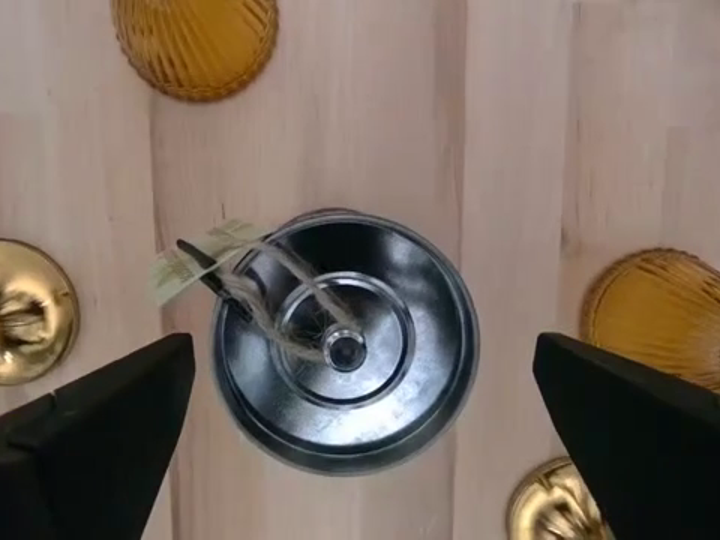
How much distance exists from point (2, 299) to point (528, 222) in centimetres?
23.9

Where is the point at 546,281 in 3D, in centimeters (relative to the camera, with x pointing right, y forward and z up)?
(8.7, 23.3, -0.5)

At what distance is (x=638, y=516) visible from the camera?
0.081 m

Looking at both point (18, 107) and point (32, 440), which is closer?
point (32, 440)

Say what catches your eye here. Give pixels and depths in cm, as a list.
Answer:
- silvery cylinder candle stick holder [344, 345]: 13.0 cm

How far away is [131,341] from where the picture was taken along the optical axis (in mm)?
218

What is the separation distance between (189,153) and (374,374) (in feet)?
0.449

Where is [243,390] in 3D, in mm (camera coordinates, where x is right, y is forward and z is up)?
(-32, 132, -34)

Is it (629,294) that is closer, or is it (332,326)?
(332,326)

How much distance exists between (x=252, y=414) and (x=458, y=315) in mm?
63

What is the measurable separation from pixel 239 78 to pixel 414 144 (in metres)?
0.081

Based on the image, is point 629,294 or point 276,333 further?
point 629,294

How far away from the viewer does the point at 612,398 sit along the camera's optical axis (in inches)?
3.35

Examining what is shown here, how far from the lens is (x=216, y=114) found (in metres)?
0.210

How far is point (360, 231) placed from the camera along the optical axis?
128 mm

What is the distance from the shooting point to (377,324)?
0.427ft

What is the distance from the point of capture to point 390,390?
0.440 ft

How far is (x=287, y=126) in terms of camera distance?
213 millimetres
